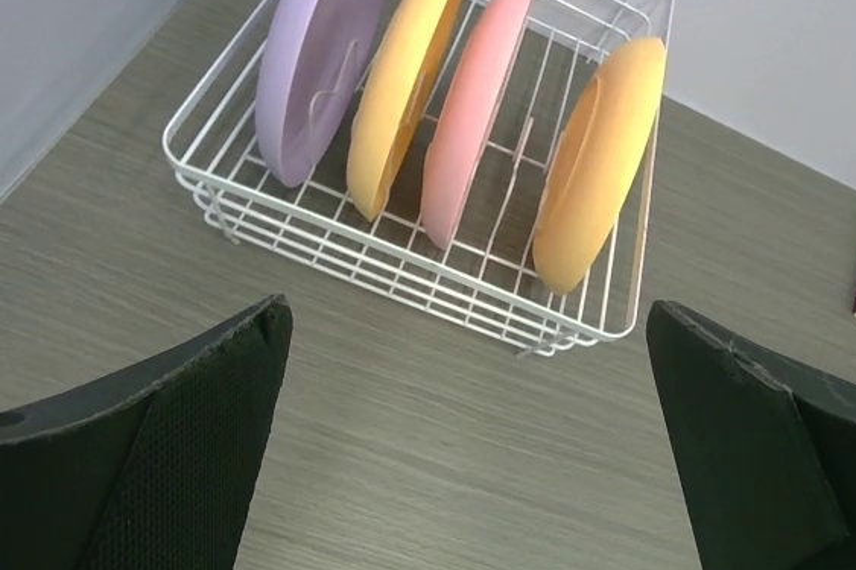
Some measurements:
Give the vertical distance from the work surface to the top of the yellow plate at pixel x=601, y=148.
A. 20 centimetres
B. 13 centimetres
A
